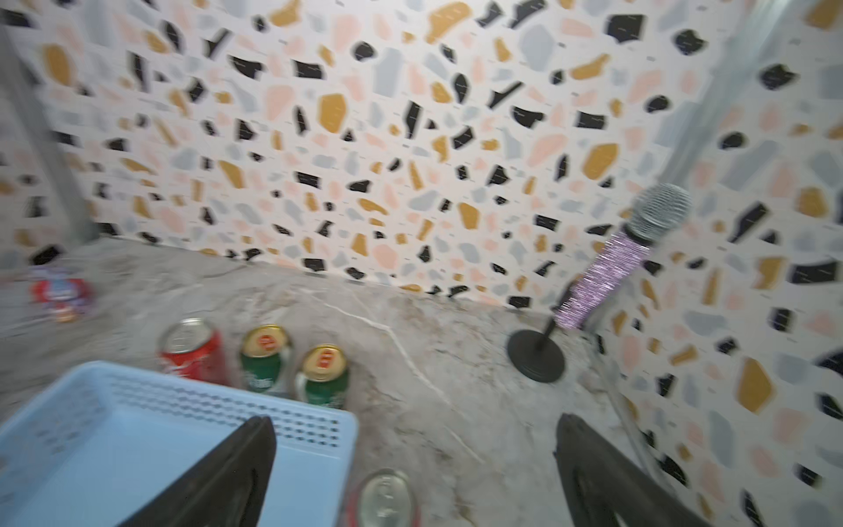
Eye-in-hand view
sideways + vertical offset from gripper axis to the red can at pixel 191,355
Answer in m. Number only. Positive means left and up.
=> 0.268, -0.163
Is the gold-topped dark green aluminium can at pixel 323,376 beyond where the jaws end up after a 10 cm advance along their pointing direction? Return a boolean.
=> True
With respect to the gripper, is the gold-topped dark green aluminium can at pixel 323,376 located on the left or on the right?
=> left
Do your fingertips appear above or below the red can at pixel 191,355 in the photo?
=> Below
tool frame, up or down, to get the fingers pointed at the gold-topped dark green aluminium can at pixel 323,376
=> down
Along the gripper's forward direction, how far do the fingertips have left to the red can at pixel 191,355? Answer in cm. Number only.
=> 20.4
